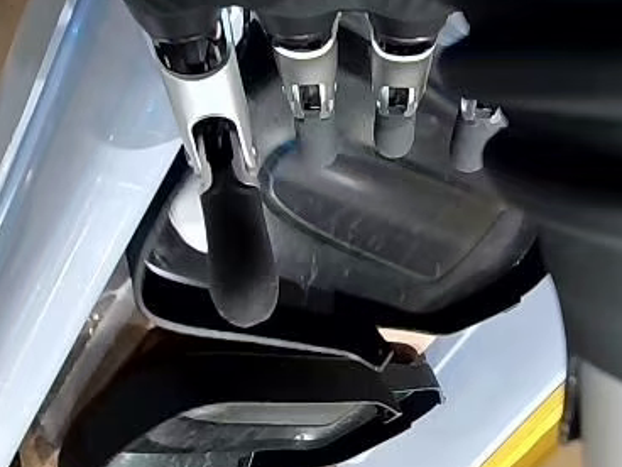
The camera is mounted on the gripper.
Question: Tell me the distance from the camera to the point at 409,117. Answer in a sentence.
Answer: The camera's distance to the point at 409,117 comes out to 17.8 cm.

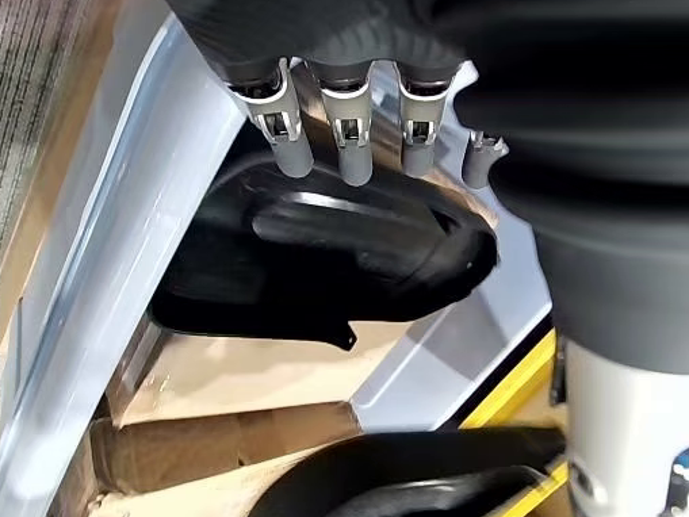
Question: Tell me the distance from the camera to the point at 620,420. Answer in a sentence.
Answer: The camera's distance to the point at 620,420 comes out to 7.3 cm.

